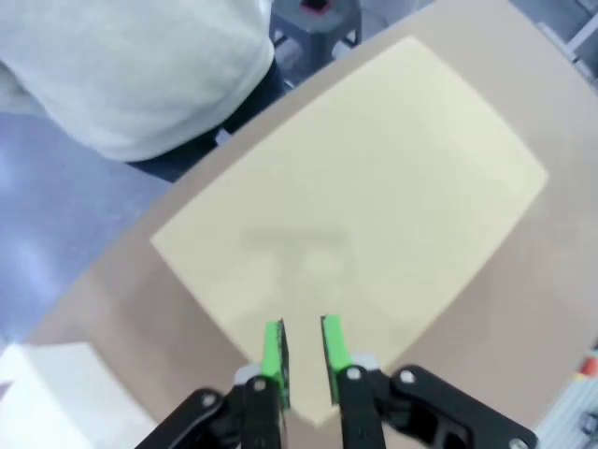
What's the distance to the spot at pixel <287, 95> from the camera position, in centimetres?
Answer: 42.3 cm
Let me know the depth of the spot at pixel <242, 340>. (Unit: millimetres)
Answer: 259 mm
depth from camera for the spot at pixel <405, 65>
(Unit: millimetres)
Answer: 300 mm
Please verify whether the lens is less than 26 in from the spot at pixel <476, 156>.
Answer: yes
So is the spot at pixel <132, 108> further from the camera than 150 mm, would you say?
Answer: yes
